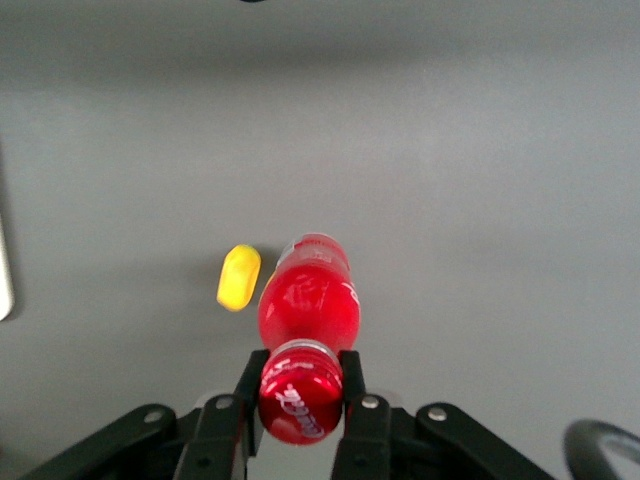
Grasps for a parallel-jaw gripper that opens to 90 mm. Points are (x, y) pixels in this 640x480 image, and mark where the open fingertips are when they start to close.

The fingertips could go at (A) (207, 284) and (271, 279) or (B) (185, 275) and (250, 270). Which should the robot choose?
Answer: A

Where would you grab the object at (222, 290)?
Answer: [[216, 268], [264, 281]]

